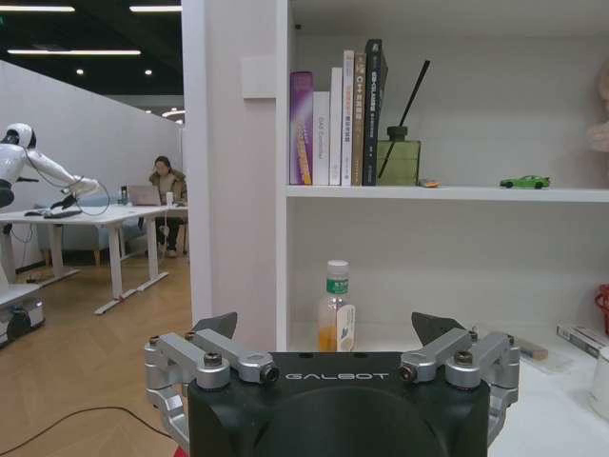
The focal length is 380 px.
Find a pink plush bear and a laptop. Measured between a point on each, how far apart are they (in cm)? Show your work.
Pink plush bear: pixel (595, 133), depth ≈ 74.9 cm
Laptop: pixel (143, 195), depth ≈ 413.5 cm
Gap across the image ≈ 239.9 cm
Depth gap = 413.5 - 74.9 = 338.6 cm
Straight-line distance = √(gap across the image² + depth gap²) = √(239.9² + 338.6²) = 415.0 cm
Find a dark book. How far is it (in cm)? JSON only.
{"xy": [377, 69], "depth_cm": 65.8}
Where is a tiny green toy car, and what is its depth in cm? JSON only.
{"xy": [531, 181], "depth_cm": 68.7}
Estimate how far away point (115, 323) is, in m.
2.656
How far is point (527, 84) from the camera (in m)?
0.824
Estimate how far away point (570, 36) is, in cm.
80.4
